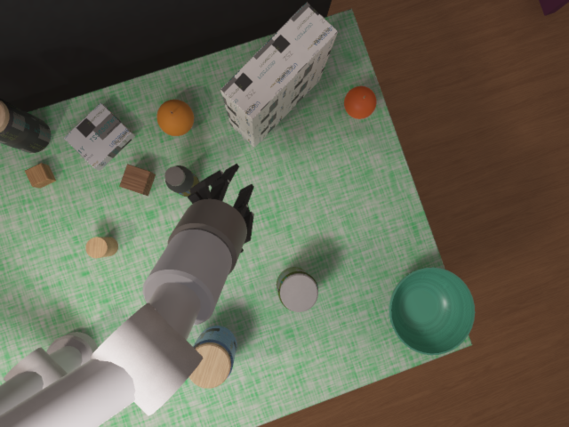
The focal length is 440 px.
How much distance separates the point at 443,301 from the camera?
2.738 ft

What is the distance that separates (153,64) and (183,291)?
73.8cm

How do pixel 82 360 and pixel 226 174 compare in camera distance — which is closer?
pixel 226 174

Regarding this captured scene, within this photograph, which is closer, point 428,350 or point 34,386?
point 34,386

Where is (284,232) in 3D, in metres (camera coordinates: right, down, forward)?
(0.001, 0.036, 0.832)

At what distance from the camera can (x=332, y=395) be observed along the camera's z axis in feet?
2.699

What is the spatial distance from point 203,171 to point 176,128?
94mm

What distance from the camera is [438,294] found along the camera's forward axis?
2.742 ft

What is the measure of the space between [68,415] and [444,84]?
162.0cm

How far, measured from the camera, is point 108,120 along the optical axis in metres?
0.796

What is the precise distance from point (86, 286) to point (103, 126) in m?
0.291

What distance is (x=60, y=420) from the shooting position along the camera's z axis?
324 millimetres

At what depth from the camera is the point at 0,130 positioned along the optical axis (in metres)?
0.676

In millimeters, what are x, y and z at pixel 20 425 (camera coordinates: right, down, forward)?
(-189, 152, 317)

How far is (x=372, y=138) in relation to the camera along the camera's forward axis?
0.850 meters

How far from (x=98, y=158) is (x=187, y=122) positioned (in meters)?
0.173

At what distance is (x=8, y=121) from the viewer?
2.237 feet

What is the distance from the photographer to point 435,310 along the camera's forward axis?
32.92 inches

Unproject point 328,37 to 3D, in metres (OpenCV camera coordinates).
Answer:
(0.064, -0.254, 0.641)

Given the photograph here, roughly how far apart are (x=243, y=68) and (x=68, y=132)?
36.9cm
